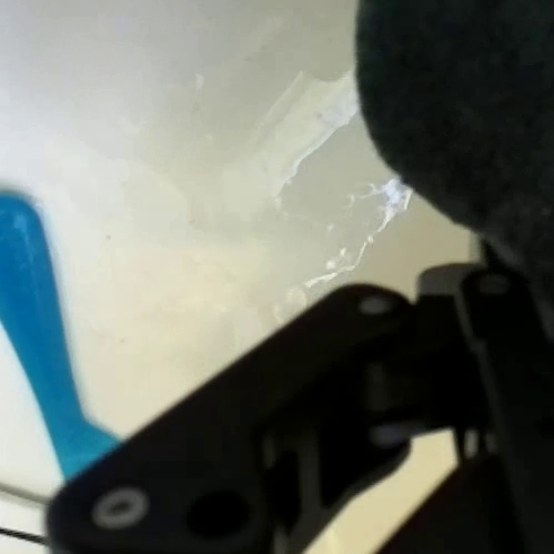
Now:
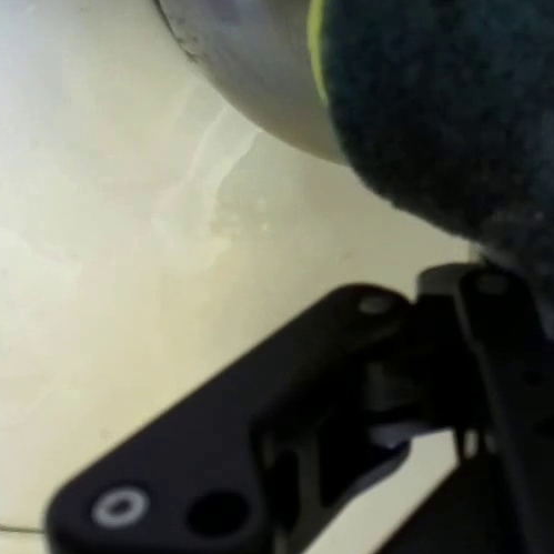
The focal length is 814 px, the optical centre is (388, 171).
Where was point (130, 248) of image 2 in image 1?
[341, 202]
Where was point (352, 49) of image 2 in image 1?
moved
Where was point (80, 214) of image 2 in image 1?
[289, 155]
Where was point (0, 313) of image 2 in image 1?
[178, 270]
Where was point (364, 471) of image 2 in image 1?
on the gripper
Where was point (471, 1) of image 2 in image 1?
moved
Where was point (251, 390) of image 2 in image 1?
on the gripper
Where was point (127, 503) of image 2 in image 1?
on the gripper
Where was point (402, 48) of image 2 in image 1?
moved
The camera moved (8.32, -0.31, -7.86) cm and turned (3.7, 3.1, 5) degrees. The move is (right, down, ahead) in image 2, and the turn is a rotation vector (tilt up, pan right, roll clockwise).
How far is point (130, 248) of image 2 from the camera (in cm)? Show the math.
Match in image 1: (341, 202)
Lens distortion: small
With the camera's turn undone = (341, 202) rotated by (-3.7, -3.1, -5) degrees = (302, 261)
Disparity in x = 302 − 130 = 172 px
Pixels from centre = 302 − 388 = -86 px
Depth = (focal length × move right − pixels from centre × move ahead) ÷ disparity = (814 × 8.32 − (-86) × (-7.86)) ÷ 172 = (6772.48 − 675.96) ÷ 172 = 6096.52 ÷ 172 = 35.4 cm
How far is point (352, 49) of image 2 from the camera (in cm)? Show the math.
Match in image 1: it moved, so can't triangulate
Depth ≈ 13.3 cm
